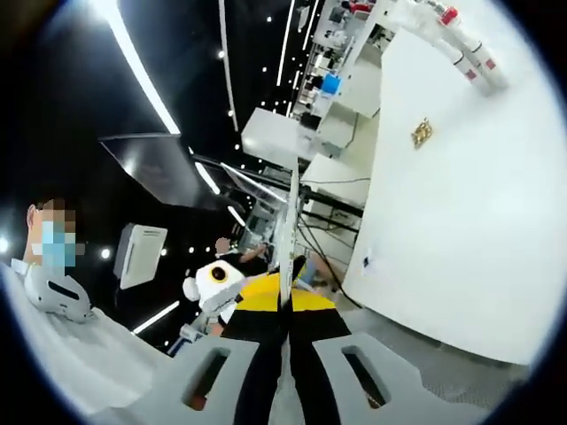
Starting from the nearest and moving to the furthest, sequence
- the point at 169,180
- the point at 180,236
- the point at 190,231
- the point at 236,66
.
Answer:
the point at 169,180 → the point at 236,66 → the point at 180,236 → the point at 190,231

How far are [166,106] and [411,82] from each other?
7.314ft

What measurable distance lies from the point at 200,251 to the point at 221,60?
438.1 cm

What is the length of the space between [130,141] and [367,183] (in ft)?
7.209

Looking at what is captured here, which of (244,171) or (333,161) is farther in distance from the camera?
(333,161)

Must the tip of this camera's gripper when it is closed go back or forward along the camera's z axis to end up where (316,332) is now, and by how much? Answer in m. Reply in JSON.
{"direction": "back", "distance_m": 0.057}

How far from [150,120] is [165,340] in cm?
518.8

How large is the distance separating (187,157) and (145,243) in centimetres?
234.5

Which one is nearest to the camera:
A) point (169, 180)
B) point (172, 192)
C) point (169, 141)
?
point (169, 141)

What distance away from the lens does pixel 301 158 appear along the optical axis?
176.74 inches

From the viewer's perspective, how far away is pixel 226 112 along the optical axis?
3527 millimetres

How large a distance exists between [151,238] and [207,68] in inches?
107.92

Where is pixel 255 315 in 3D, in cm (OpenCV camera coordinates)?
(-1.5, 5.3, 8.1)

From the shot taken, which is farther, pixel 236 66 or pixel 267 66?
pixel 267 66

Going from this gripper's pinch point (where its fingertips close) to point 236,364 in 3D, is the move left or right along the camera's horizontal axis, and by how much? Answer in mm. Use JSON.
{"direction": "left", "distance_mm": 28}

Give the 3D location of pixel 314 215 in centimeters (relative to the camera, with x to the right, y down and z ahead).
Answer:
(25.0, 5.7, 162.0)

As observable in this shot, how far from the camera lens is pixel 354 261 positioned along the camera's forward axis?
0.434 metres

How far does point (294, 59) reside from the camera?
472.7cm

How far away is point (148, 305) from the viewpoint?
104.87 inches

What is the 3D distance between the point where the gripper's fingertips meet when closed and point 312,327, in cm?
5.4

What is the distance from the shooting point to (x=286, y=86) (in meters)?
5.145

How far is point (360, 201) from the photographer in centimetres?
201.3

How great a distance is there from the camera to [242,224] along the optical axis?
16.068 ft

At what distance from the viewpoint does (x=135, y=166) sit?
0.514 m

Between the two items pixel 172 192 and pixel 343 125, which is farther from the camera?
pixel 343 125

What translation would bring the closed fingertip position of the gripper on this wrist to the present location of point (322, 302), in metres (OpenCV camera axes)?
(0.009, -0.005, -0.036)

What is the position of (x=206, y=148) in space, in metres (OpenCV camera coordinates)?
(-1.671, -1.298, 3.611)
